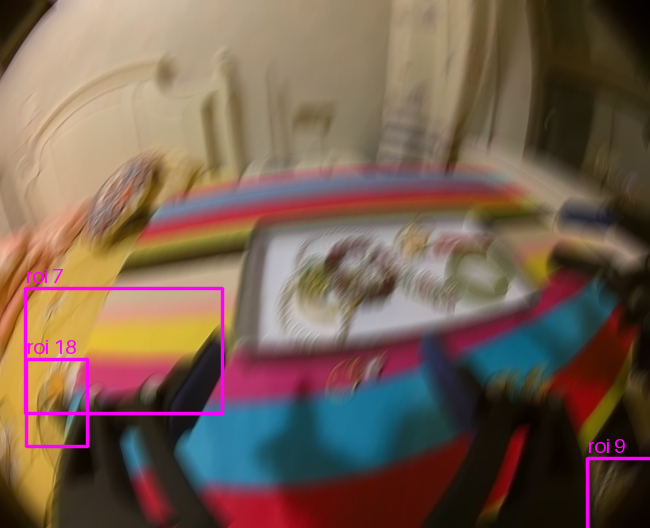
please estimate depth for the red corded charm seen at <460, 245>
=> Around 25.3 cm
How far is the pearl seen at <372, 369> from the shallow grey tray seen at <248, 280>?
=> Around 13.6 cm
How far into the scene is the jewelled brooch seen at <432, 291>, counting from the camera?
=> Around 21.9 cm
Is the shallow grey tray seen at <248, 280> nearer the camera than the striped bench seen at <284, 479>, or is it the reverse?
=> The striped bench
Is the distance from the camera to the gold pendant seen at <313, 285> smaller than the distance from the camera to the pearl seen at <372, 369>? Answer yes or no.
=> No
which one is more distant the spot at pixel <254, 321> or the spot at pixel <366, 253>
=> The spot at pixel <366, 253>
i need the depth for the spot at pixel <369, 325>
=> Around 20.8 cm
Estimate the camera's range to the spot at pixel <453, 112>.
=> Around 53.6 cm
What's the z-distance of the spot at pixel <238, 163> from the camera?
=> Around 101.0 cm
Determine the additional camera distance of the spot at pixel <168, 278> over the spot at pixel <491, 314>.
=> Around 9.1 cm
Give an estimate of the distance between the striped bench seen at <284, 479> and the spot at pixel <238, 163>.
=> Around 113.4 cm
